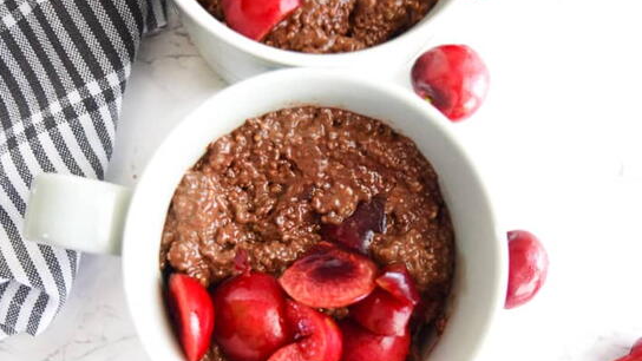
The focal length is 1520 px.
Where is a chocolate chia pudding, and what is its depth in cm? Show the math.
Pixel: (302, 201)
Opposite edges: (172, 201), (451, 224)
Size in the image = √((451 − 172)² + (224 − 201)²) = 280 px
Physical size ≈ 7.5 cm
Depth = focal length × physical size ÷ size in the image = 1520 × 7.5 ÷ 280 = 40.7 cm
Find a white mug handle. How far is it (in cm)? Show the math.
Pixel: (77, 214)
Opposite edges: (27, 207), (124, 220)
Size in the image = √((124 − 27)² + (220 − 207)²) = 98 px
Physical size ≈ 2.5 cm
Depth = focal length × physical size ÷ size in the image = 1520 × 2.5 ÷ 98 = 38.8 cm
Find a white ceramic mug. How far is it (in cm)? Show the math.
Pixel: (154, 197)
Opposite edges: (30, 208), (504, 282)
Size in the image = √((504 − 30)² + (282 − 208)²) = 480 px
Physical size ≈ 12.5 cm
Depth = focal length × physical size ÷ size in the image = 1520 × 12.5 ÷ 480 = 39.6 cm
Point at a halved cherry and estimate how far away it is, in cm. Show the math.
Pixel: (329, 277)
Opposite edges: (279, 281), (375, 273)
Size in the image = √((375 − 279)² + (281 − 273)²) = 96 px
Physical size ≈ 2.5 cm
Depth = focal length × physical size ÷ size in the image = 1520 × 2.5 ÷ 96 = 39.6 cm
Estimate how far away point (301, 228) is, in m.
0.41
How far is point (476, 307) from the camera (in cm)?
39.7
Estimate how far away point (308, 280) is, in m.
0.40
